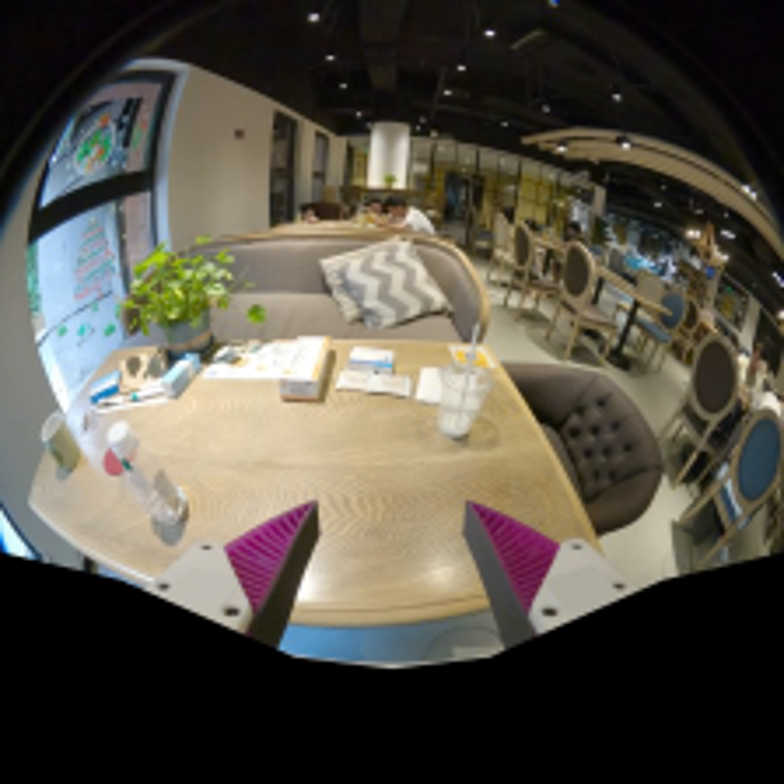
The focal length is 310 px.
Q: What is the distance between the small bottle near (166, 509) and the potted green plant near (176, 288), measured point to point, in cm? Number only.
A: 45.0
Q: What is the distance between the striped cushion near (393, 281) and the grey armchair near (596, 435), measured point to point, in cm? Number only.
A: 101.9
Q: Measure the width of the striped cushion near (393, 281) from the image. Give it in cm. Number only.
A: 44.0
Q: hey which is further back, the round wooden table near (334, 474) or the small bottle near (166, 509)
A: round wooden table
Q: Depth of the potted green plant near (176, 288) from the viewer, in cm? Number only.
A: 49.8
